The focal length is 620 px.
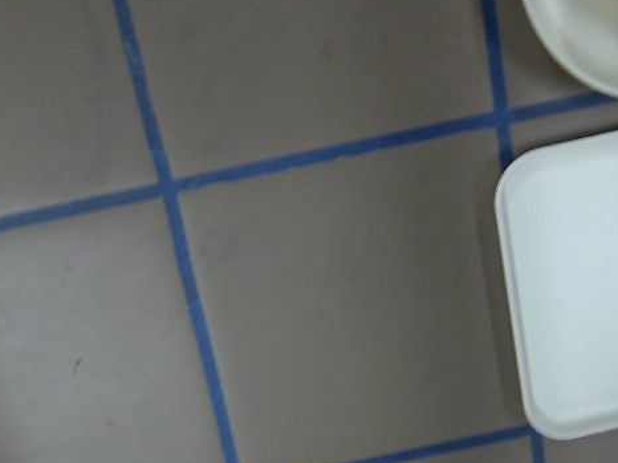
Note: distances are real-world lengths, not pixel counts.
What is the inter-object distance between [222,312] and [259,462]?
0.125 m

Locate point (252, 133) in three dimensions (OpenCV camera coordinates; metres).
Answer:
(-0.039, -0.067, 0.429)

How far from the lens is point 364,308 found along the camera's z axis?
455 millimetres

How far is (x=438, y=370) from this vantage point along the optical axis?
0.466m

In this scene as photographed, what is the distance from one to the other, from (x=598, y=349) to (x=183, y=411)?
0.320 metres

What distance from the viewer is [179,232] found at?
1.435 feet

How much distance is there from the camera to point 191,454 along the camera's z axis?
46.6 centimetres

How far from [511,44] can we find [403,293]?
0.616ft

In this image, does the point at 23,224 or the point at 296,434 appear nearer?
the point at 23,224

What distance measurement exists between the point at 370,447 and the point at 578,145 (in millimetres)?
272

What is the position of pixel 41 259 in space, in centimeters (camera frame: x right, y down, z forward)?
(-18.9, 2.0, 43.5)

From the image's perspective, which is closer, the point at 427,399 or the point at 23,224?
the point at 23,224

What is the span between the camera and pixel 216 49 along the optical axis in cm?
41.9

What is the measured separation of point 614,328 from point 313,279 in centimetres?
23.3

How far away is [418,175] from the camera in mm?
440

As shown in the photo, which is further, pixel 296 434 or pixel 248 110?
pixel 296 434

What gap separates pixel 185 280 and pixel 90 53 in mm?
165

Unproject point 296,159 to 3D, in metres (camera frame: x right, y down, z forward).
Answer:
(-0.009, -0.050, 0.434)

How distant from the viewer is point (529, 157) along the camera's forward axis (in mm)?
441

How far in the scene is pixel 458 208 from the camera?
44.6 cm

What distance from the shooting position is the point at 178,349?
0.452 meters
